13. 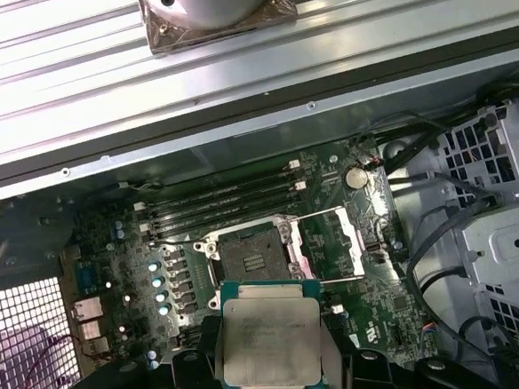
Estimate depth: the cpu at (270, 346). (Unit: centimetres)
Looks like 15.3 centimetres.

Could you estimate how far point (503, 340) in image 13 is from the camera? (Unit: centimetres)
Depth: 32.9 centimetres.

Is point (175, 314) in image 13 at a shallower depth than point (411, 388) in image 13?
No

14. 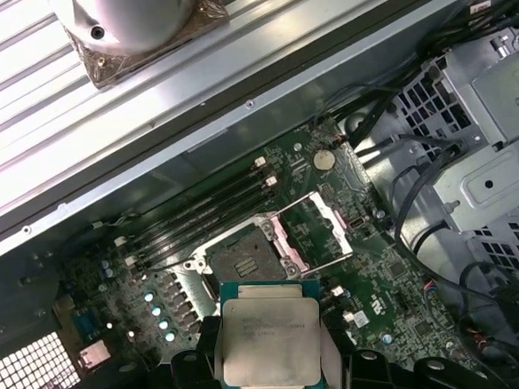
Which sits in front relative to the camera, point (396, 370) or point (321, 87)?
Point (396, 370) is closest.

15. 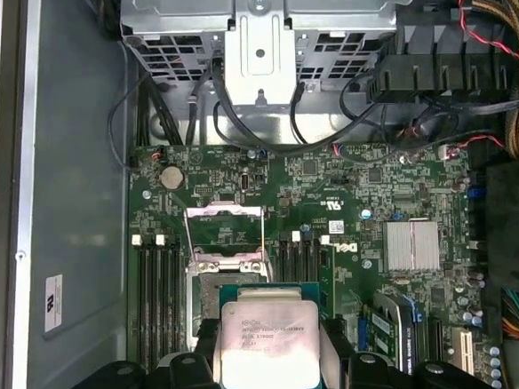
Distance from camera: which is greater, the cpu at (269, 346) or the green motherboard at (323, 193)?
The green motherboard is farther.

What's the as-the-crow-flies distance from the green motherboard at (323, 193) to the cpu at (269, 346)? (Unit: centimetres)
It's about 18.4 centimetres.

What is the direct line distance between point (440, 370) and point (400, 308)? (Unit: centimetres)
I'd say 14.6 centimetres.

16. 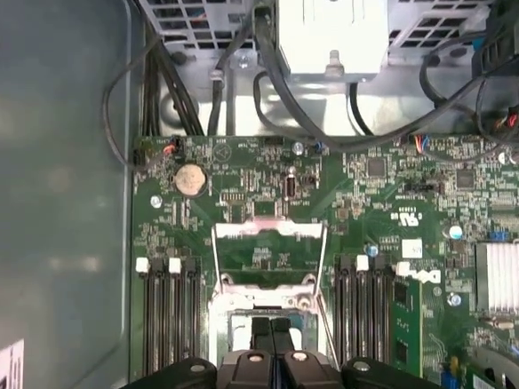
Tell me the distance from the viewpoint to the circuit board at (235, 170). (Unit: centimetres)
23.5 centimetres.

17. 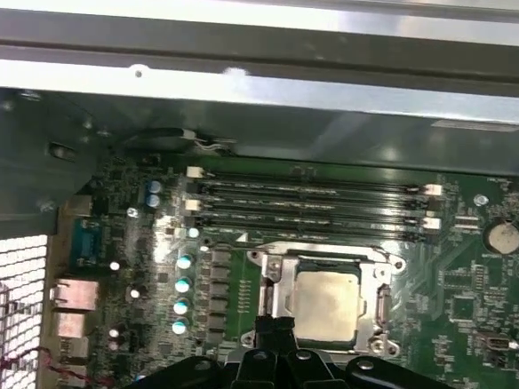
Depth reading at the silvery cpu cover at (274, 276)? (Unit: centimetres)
Looks like 22.6 centimetres.

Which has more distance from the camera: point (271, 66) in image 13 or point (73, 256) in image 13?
point (271, 66) in image 13

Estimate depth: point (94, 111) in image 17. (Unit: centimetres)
I'd say 14.7 centimetres.

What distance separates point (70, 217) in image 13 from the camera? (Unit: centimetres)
28.7 centimetres.

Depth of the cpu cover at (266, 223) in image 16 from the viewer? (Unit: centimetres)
22.9 centimetres or so.

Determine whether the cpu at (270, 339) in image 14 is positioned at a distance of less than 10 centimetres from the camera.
No

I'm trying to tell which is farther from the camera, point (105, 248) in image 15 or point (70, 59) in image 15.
Point (105, 248) in image 15 sits farther back.

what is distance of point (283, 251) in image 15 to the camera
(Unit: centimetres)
The depth is 30.7 centimetres.

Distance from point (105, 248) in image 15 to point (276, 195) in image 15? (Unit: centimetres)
It's about 14.8 centimetres.

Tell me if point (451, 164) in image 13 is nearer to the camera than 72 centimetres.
Yes

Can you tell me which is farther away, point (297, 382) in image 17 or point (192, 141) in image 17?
Point (192, 141) in image 17, it's more distant.

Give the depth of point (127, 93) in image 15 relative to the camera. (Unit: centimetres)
Somewhere near 29.5 centimetres.

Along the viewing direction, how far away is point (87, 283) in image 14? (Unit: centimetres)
Depth: 32.8 centimetres.

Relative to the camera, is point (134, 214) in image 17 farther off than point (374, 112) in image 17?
Yes

